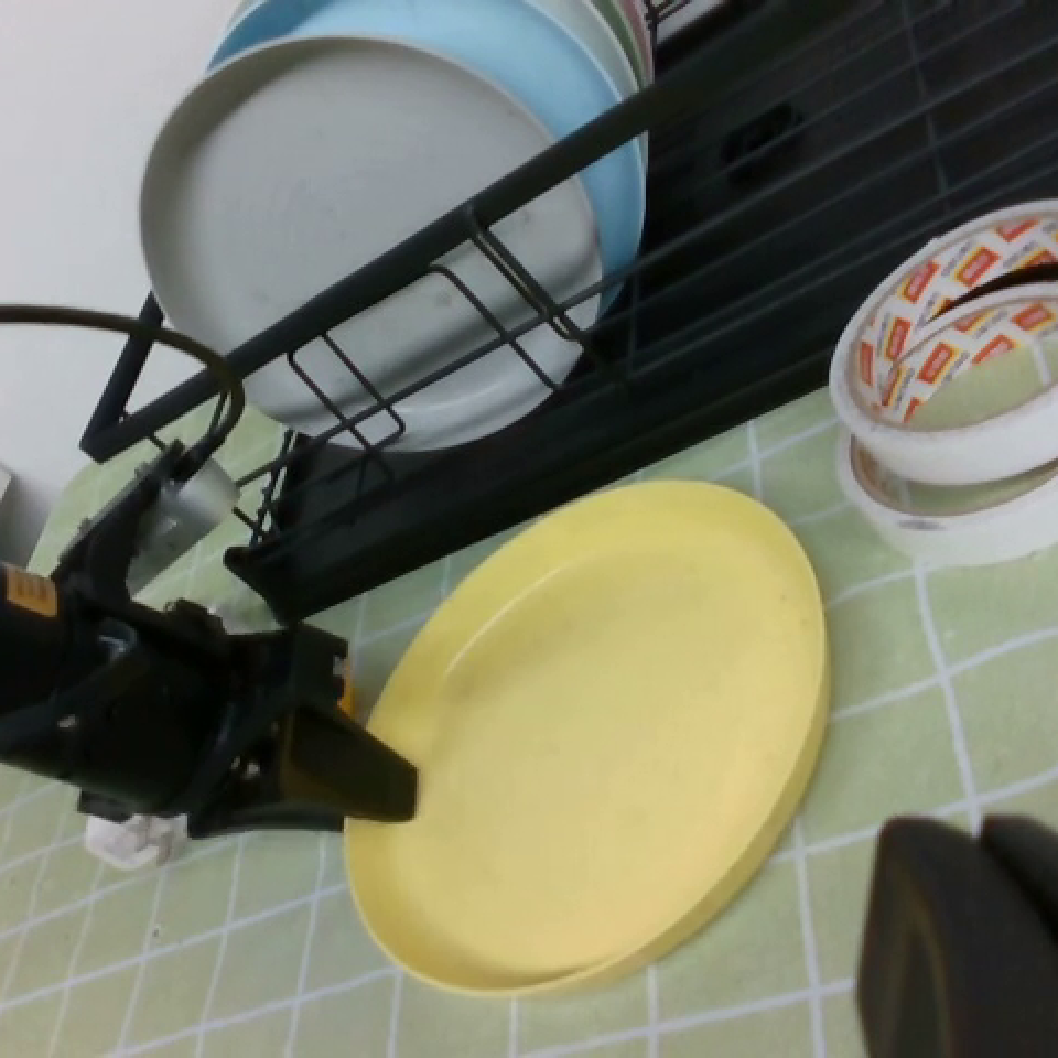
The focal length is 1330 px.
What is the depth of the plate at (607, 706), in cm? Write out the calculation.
Actual size ≈ 18.7 cm
Edge pixels: (386, 951), (796, 541)
Size in pixels = √((796 - 386)² + (951 - 541)²) = 580 px
Depth = focal length · actual size / size in pixels = 1330 · 18.7 / 580 = 42.9 cm
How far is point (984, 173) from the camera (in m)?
0.44
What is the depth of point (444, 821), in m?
0.47
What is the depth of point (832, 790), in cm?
37.7
